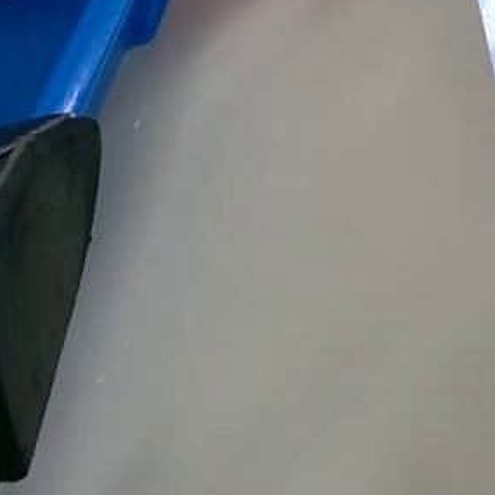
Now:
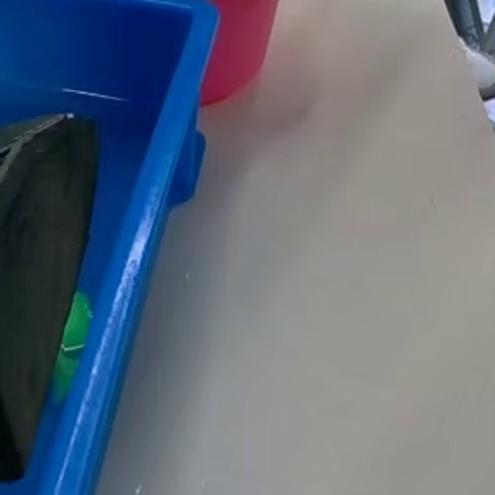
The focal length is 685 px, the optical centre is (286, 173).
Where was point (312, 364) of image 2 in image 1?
[261, 242]
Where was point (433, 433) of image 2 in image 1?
[381, 332]
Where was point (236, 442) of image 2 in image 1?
[167, 313]
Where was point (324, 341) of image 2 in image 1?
[278, 220]
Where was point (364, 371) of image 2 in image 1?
[317, 258]
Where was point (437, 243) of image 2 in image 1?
[412, 136]
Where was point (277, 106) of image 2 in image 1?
out of view
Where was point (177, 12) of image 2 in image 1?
out of view
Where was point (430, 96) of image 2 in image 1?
out of view
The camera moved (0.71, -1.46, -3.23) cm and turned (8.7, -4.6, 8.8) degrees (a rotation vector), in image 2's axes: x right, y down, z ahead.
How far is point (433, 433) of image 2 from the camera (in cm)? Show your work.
Same point in image 1: (381, 332)
Lens distortion: small
With the camera's turn undone = (381, 332) rotated by (-8.7, 4.6, -8.8) degrees = (477, 428)
Shift in x = 477 − 433 = 44 px
Pixels from centre = 477 − 286 = 191 px
Depth = (focal length × move right − pixels from centre × move ahead) ÷ shift = (685 × 0.71 − 191 × (-3.23)) ÷ 44 = (486.35 − (-616.93)) ÷ 44 = 1103.28 ÷ 44 = 25.1 cm
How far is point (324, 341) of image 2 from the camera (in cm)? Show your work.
Same point in image 1: (278, 220)
Lens distortion: small
With the camera's turn undone = (278, 220) rotated by (-8.7, 4.6, -8.8) degrees = (349, 323)
Shift in x = 349 − 324 = 25 px
Pixels from centre = 349 − 286 = 63 px
Depth = (focal length × move right − pixels from centre × move ahead) ÷ shift = (685 × 0.71 − 63 × (-3.23)) ÷ 25 = (486.35 − (-203.49)) ÷ 25 = 689.84 ÷ 25 = 27.6 cm
